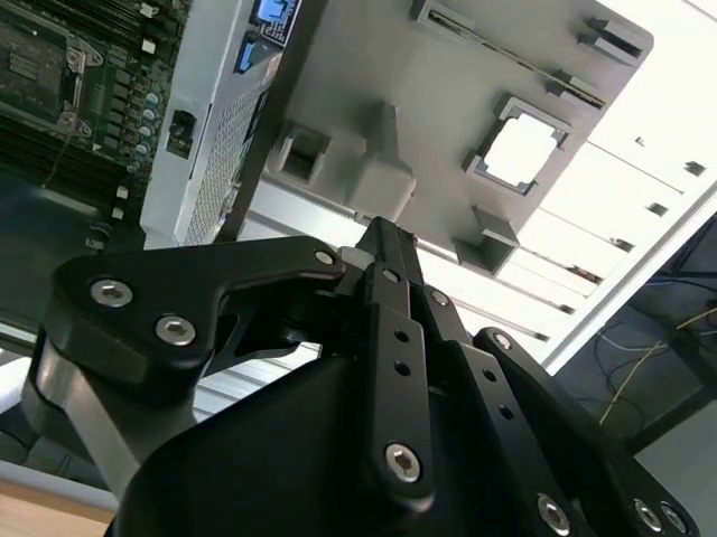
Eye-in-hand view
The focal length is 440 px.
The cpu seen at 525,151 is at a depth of 32.9 cm.
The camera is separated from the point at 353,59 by 31.4 cm.
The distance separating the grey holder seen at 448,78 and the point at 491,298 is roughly 20.8 cm.
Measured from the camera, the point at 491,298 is 42.7 cm away.
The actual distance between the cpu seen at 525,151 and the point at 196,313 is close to 31.0 cm.
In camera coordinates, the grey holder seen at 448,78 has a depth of 31.9 cm.
